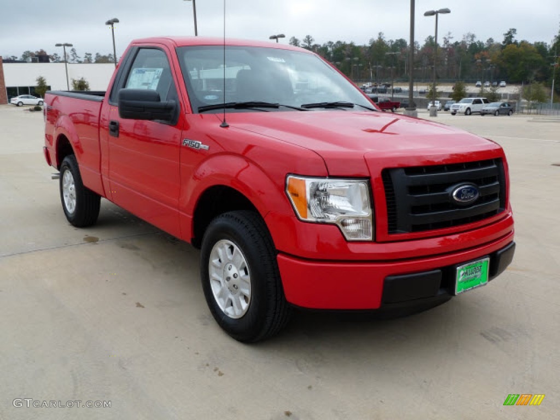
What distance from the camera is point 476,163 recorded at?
3012 mm

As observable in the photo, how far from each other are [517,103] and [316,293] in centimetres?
6178

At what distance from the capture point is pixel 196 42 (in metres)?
4.15

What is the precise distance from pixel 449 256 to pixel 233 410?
1.36 metres

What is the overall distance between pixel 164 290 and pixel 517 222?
409 centimetres

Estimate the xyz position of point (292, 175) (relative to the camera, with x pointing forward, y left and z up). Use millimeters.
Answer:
(2713, -66, 174)

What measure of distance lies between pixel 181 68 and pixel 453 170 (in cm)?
205

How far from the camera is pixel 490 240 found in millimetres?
3076

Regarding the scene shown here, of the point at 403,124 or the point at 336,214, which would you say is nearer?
the point at 336,214

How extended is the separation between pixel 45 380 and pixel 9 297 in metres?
1.33

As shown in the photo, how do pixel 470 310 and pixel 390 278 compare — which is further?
pixel 470 310

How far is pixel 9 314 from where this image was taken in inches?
142

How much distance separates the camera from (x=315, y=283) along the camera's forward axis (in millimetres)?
2686

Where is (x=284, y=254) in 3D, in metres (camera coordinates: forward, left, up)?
(2.78, -0.02, -0.23)

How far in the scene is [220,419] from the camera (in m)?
2.51

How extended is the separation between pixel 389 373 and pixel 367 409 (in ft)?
1.26

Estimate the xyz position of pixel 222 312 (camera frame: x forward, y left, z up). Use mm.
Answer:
(3316, 356, -639)

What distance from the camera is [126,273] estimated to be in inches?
174

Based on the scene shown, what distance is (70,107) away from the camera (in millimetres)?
5465

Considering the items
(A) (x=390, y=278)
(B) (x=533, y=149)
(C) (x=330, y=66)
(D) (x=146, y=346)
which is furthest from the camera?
(B) (x=533, y=149)

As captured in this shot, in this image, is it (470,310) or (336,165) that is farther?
(470,310)

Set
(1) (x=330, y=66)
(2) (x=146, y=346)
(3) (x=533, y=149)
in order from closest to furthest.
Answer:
(2) (x=146, y=346) < (1) (x=330, y=66) < (3) (x=533, y=149)

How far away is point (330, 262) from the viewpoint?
2666 mm
